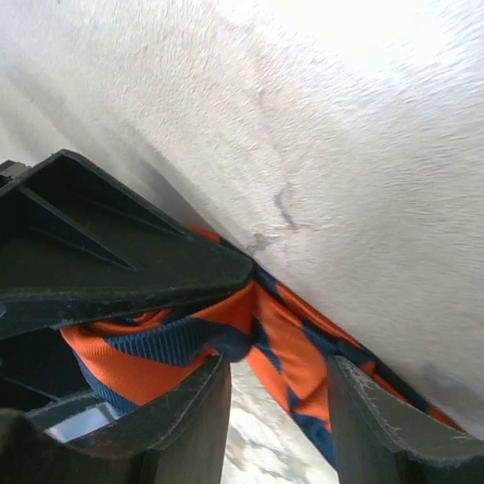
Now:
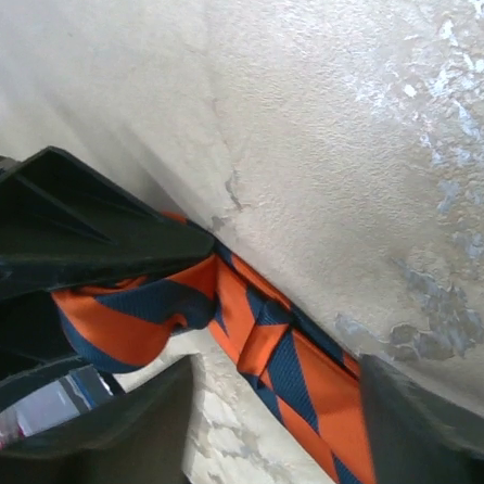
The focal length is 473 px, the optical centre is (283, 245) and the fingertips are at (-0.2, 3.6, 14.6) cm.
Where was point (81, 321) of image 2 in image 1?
[94, 364]
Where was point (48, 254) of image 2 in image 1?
[51, 287]
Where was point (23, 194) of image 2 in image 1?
[28, 209]
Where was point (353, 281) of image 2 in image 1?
[454, 331]
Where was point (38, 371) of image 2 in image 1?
[50, 410]
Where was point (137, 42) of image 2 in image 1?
[150, 13]
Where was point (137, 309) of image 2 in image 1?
[158, 352]
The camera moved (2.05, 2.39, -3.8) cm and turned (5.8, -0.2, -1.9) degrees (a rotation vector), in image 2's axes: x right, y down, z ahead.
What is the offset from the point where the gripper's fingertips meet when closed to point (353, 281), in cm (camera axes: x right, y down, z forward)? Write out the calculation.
Same point in image 1: (454, 331)
Lens distortion: small
With the camera's turn undone = (454, 331) rotated by (-5.8, 0.2, 1.9) degrees = (456, 388)
Disparity in y = 388 - 281 = 107 px
Pixels from centre = 388 - 245 = 143 px
Depth = (focal length * move down - pixels from centre * move ahead) / disparity = (473 * 2.39 - 143 * (-3.8)) / 107 = (1130.47 - (-543.4)) / 107 = 1673.87 / 107 = 15.6 cm
Right of the camera = (x - centre x) * depth / focal length = (353 - 283) * 15.6 / 473 = 2.3 cm
Down from the camera = (y - centre y) * depth / focal length = (281 - 245) * 15.6 / 473 = 1.2 cm
From the fingertips = (right, down, depth) - fingertips = (2.3, 1.2, 15.6) - (-0.2, 3.6, 14.6) = (2.5, -2.4, 1.0) cm
Would the fingertips close on that exact spot? no
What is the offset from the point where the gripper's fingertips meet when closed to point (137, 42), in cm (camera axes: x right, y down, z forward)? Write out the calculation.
Same point in image 1: (150, 13)
Lens distortion: small
With the camera's turn undone = (150, 13) rotated by (-5.8, 0.2, 1.9) degrees = (164, 66)
Disparity in x = 164 - 137 = 27 px
Pixels from centre = 164 - 283 = -119 px
Depth = (focal length * move right - pixels from centre * move ahead) / disparity = (473 * 2.05 - (-119) * (-3.8)) / 27 = (969.65 - 452.2) / 27 = 517.45 / 27 = 19.2 cm
Right of the camera = (x - centre x) * depth / focal length = (137 - 283) * 19.2 / 473 = -5.9 cm
Down from the camera = (y - centre y) * depth / focal length = (42 - 245) * 19.2 / 473 = -8.2 cm
From the fingertips = (right, down, depth) - fingertips = (-5.9, -8.2, 19.2) - (-0.2, 3.6, 14.6) = (-5.7, -11.8, 4.6) cm
Would the fingertips close on that exact spot? no
